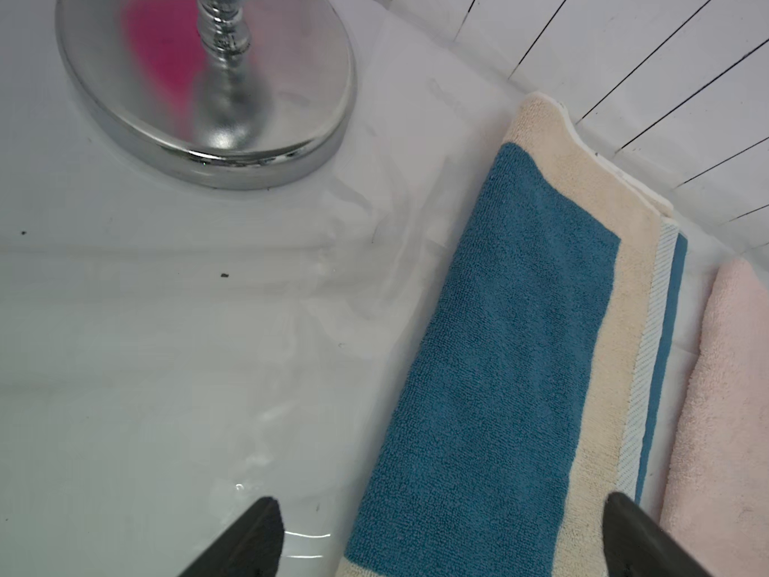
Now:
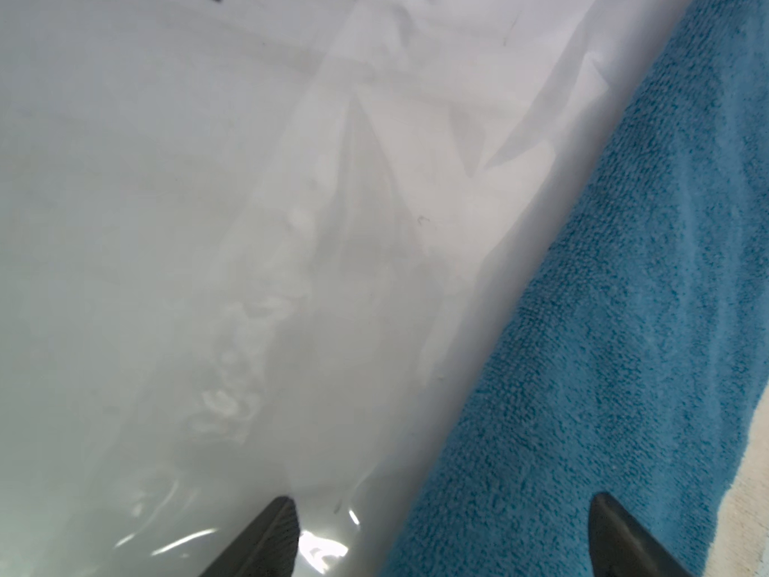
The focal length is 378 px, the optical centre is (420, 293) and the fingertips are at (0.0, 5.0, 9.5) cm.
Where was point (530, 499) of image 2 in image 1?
[421, 482]
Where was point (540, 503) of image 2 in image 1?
[428, 483]
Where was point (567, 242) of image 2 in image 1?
[424, 340]
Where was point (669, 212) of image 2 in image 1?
[476, 310]
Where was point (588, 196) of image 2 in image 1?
[434, 313]
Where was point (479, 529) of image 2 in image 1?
[391, 501]
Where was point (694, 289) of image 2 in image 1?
[510, 345]
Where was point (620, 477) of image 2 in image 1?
[484, 462]
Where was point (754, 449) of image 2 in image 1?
[589, 432]
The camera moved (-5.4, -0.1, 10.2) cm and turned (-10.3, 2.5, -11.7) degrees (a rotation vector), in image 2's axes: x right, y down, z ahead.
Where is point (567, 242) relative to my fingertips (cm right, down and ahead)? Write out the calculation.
Match in image 1: (424, 340)
Lens distortion: small
Corrected for the turn = (424, 340) rotated by (10.3, -2.5, 11.7) degrees = (405, 270)
Shift in x = 405 - 567 = -162 px
Pixels from centre = 405 - 420 = -15 px
Depth = (focal length * move right - pixels from centre * move ahead) / shift = (378 * (-5.4) - (-15) * 10.2) / (-162) = (-2041.2 - (-153)) / (-162) = -1888.2 / (-162) = 11.7 cm
Right of the camera = (x - centre x) * depth / focal length = (567 - 420) * 11.7 / 378 = 4.5 cm
Down from the camera = (y - centre y) * depth / focal length = (242 - 293) * 11.7 / 378 = -1.6 cm
From the fingertips = (right, down, depth) - fingertips = (4.5, -1.6, 11.7) - (0.0, 5.0, 9.5) = (4.5, -6.6, 2.2) cm
If I closed now, would that point be between the fingertips? no
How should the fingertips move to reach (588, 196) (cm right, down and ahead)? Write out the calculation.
Match in image 1: (434, 313)
Lens distortion: small
Corrected for the turn = (434, 313) rotated by (10.3, -2.5, 11.7) degrees = (420, 246)
Shift in x = 420 - 588 = -168 px
Pixels from centre = 420 - 420 = 0 px
Depth = (focal length * move right - pixels from centre * move ahead) / shift = (378 * (-5.4) - 0 * 10.2) / (-168) = (-2041.2 - 0) / (-168) = -2041.2 / (-168) = 12.2 cm
Right of the camera ~ 5.4 cm
Down from the camera ~ -2.9 cm
From the fingertips = (right, down, depth) - fingertips = (5.4, -2.9, 12.2) - (0.0, 5.0, 9.5) = (5.4, -7.9, 2.7) cm
If I closed now, would that point be between the fingertips? no
